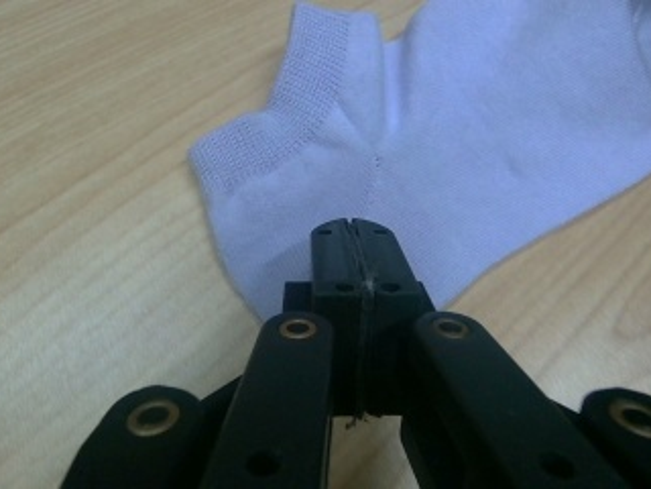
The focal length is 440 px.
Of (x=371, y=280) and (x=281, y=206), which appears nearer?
(x=371, y=280)

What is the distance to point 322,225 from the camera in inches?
3.86

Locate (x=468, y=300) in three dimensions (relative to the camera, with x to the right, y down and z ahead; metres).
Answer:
(0.036, 0.014, 0.114)

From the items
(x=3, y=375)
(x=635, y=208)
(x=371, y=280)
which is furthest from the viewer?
(x=635, y=208)

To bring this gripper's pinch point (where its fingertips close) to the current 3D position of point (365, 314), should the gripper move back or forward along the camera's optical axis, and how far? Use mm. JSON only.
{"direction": "back", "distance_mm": 37}

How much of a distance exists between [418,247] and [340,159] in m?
0.030

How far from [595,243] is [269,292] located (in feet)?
0.294

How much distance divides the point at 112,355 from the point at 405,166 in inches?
3.39

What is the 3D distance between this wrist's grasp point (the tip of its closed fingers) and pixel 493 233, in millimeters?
42

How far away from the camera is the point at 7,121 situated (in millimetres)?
129

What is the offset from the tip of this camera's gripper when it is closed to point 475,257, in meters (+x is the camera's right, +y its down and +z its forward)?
(0.034, -0.004, 0.002)

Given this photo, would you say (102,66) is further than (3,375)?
Yes

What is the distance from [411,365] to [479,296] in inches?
1.96

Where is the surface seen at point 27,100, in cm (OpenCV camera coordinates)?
(-9.3, -4.5, 13.3)

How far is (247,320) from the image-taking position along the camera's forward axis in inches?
4.25

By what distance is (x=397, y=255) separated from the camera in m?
0.087

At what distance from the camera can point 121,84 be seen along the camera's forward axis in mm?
137

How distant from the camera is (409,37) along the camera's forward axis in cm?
13.5

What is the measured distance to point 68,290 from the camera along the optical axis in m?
0.109

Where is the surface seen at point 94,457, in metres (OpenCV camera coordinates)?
(-0.027, 0.025, 0.050)

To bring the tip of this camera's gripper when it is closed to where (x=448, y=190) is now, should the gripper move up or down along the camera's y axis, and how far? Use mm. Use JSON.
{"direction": "up", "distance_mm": 21}

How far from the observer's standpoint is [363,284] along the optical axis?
7.8 centimetres

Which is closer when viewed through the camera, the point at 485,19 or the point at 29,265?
the point at 29,265

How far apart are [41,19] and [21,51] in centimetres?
1.6

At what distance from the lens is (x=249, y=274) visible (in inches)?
4.01

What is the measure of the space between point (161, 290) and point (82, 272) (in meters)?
0.022

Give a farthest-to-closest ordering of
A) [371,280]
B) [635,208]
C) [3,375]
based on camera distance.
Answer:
[635,208] → [3,375] → [371,280]
